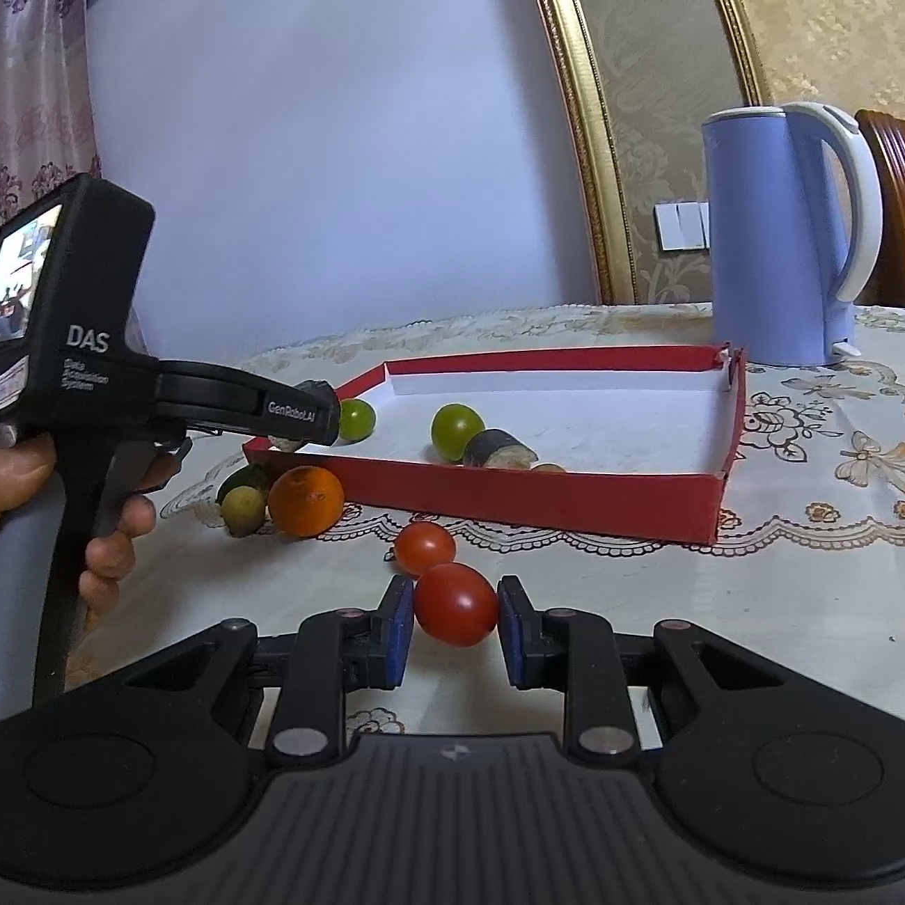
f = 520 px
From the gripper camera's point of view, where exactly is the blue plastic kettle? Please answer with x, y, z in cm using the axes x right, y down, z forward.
(28.1, -16.0, 35.2)
